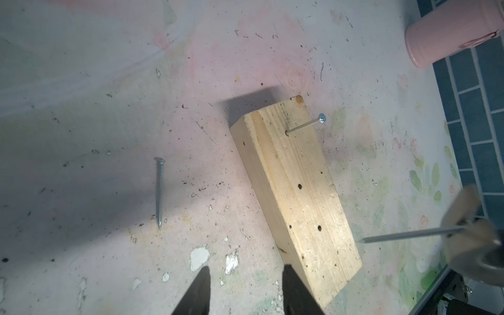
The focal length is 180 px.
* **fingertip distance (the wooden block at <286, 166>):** 10.4 cm.
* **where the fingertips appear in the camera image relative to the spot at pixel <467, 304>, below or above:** Above.
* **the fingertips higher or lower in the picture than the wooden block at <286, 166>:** Lower.
